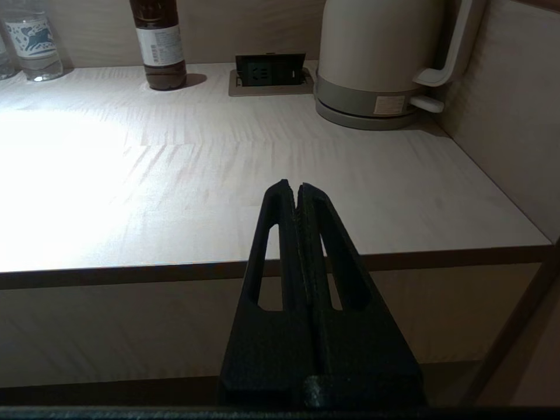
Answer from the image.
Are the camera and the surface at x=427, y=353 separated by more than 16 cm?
yes

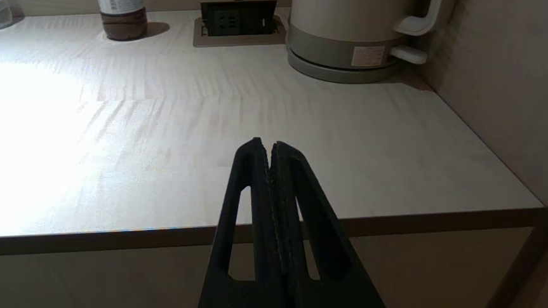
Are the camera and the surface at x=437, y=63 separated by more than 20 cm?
yes

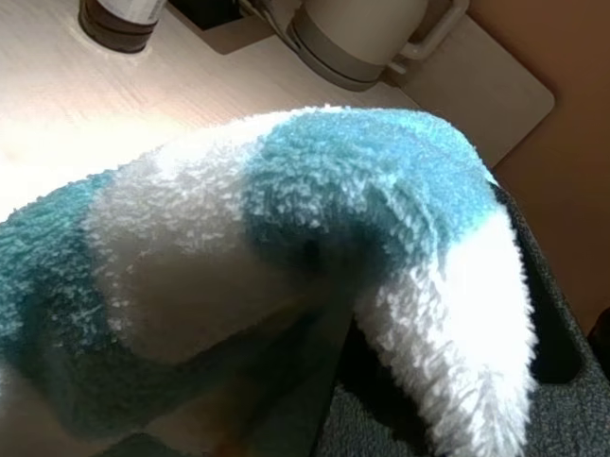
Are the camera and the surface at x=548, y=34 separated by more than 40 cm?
yes

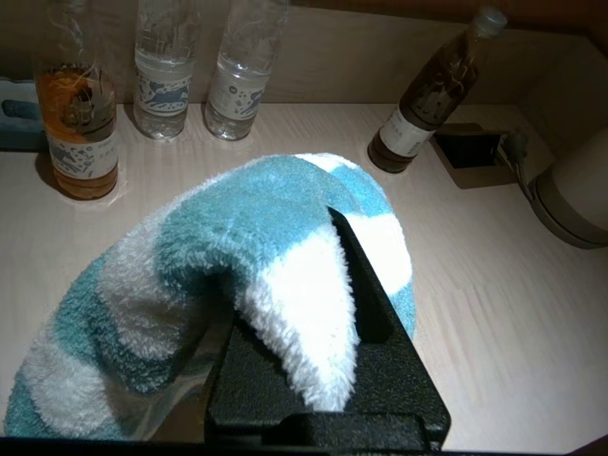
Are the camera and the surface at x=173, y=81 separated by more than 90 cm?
no

